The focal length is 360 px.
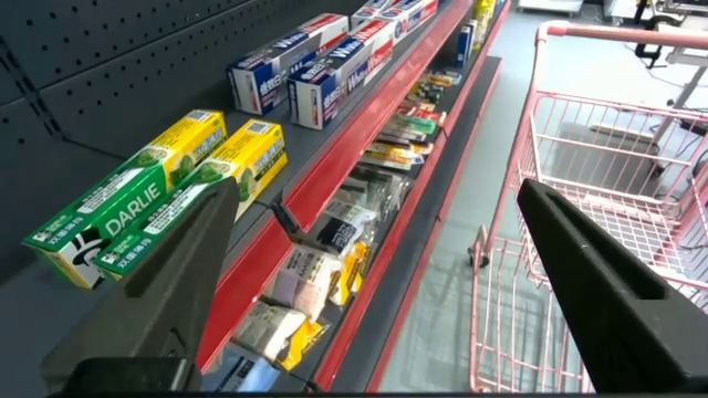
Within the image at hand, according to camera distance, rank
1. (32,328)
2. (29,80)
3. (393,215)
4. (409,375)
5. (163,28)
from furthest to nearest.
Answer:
(409,375), (393,215), (163,28), (29,80), (32,328)

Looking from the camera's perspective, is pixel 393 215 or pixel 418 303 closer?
pixel 393 215

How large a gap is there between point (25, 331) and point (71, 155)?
0.810 feet

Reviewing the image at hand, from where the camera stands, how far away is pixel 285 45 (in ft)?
1.498

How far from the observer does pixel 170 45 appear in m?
0.539

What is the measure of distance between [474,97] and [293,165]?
74.47 inches

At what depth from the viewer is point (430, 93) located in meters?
1.334

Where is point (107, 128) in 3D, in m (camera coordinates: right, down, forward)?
(-0.322, -0.102, 0.467)

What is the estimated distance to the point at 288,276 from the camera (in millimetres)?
693

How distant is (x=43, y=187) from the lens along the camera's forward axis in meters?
0.385

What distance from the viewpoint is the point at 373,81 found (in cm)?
51.2

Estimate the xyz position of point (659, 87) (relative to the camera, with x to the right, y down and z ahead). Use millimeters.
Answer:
(2109, -836, 2549)

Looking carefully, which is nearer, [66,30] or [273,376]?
[66,30]

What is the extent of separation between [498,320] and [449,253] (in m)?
0.306

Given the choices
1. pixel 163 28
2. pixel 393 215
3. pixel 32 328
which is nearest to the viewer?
pixel 32 328

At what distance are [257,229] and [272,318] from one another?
1.286 feet

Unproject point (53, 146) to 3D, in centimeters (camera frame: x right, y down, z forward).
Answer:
(-36.5, -7.3, 43.4)

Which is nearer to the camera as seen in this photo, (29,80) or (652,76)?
(29,80)

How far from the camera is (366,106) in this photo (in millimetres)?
459

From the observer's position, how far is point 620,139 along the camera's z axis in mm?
2009

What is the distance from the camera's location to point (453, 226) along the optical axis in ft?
5.096

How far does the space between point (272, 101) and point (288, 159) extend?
4.53 inches

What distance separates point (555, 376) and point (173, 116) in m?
1.258
